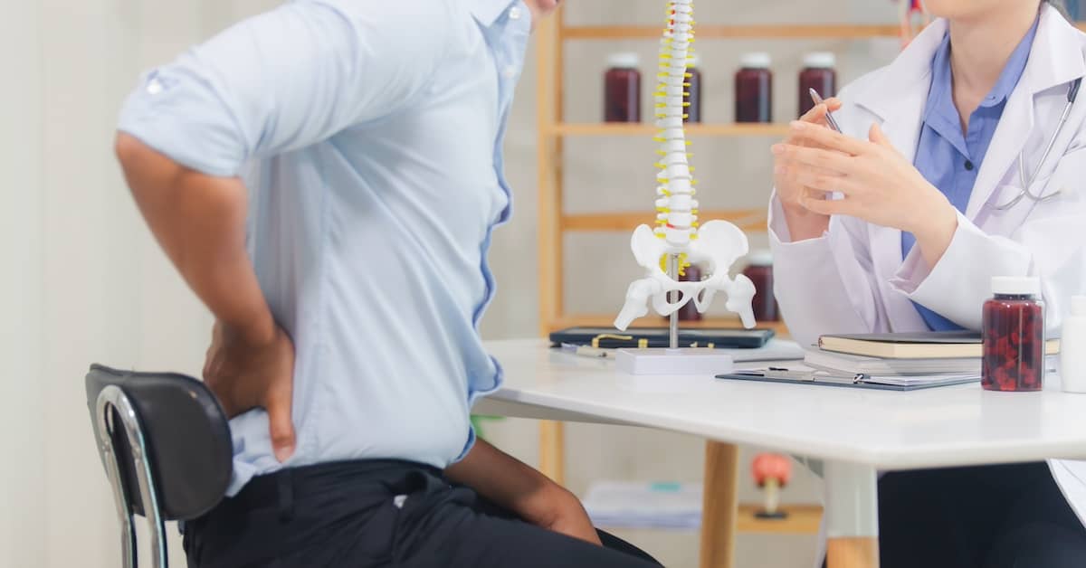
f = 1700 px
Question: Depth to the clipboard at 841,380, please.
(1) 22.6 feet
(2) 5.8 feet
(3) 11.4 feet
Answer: 2

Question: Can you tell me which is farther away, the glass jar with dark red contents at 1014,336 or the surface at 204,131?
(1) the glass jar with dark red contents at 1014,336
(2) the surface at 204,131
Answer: 1

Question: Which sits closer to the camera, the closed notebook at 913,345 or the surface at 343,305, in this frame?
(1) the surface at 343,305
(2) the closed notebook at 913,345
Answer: 1

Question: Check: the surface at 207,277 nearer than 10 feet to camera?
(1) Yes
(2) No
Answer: 1

